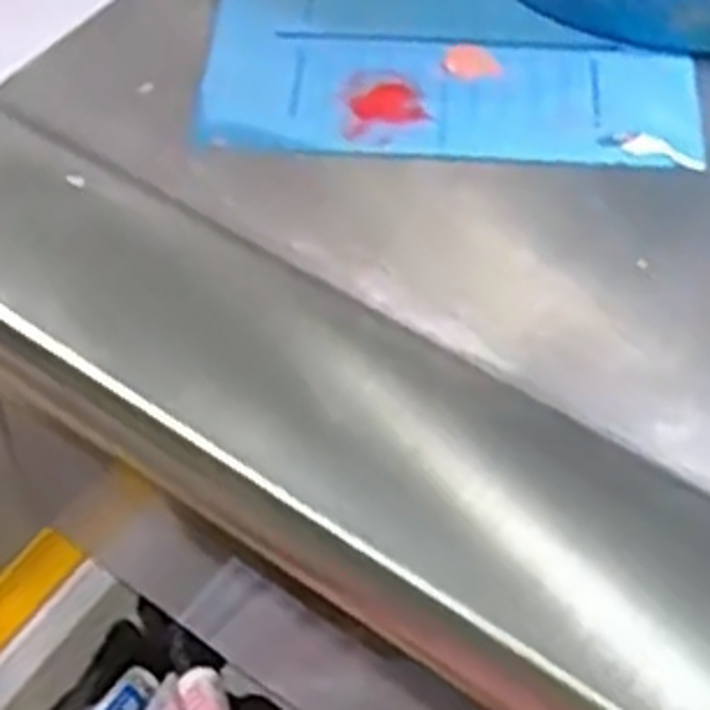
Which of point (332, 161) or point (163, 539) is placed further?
point (163, 539)

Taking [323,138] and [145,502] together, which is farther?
[145,502]

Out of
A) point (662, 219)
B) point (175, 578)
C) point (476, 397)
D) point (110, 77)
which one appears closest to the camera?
point (476, 397)

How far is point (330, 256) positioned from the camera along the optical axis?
212 mm

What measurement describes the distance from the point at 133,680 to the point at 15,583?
0.125 ft

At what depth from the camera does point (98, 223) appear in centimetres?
22.0

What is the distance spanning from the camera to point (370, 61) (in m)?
0.241

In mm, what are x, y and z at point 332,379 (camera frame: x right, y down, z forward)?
(-3, 3, 200)

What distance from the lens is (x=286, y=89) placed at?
23.5cm

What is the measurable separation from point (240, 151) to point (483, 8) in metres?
0.056

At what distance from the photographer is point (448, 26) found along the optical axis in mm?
247

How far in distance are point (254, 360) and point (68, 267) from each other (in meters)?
0.037

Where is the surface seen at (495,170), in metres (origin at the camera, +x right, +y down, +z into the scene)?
(0.022, -0.029, 0.223)

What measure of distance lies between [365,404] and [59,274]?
2.20 inches

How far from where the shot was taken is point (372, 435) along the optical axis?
0.196 meters

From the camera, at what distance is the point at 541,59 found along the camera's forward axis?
0.788ft

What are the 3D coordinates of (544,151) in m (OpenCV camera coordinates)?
(0.030, -0.033, 0.225)

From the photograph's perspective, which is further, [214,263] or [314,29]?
[314,29]

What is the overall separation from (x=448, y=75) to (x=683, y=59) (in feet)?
0.129

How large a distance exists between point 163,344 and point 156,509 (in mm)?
150

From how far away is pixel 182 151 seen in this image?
0.225 meters

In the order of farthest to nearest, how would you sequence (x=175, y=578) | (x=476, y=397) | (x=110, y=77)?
(x=175, y=578) > (x=110, y=77) > (x=476, y=397)

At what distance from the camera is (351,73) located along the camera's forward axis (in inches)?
9.40
